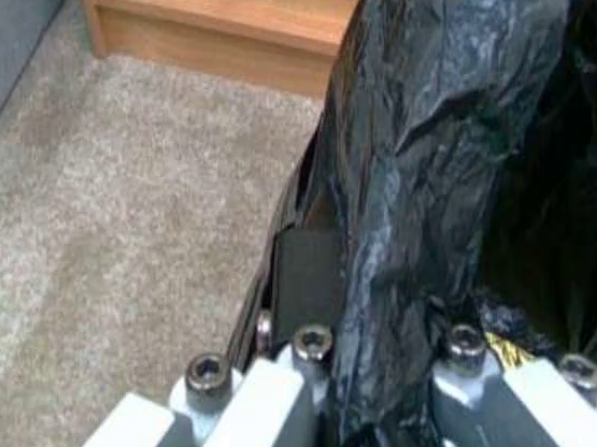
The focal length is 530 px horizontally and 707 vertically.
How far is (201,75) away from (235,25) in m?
0.078

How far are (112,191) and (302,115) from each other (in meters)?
0.215

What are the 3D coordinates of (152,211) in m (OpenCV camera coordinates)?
(-0.143, -0.009, 0.518)

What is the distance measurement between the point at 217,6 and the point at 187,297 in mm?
253

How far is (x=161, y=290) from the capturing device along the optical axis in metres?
0.472

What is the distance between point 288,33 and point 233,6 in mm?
70

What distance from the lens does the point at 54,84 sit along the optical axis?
1.986ft

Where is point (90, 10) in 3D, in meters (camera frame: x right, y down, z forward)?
(-0.237, -0.183, 0.602)

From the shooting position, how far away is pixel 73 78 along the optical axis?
2.007ft

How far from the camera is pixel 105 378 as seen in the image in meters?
0.427

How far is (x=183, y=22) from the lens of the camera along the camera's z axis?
0.582 metres

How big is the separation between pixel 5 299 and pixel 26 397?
0.079 m

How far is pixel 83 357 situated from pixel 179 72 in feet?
0.959

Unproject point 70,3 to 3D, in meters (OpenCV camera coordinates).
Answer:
(-0.295, -0.214, 0.682)

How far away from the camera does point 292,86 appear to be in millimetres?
609

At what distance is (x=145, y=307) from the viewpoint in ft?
1.517

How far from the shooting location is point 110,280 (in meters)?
0.475

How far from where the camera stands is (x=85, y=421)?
0.408 m
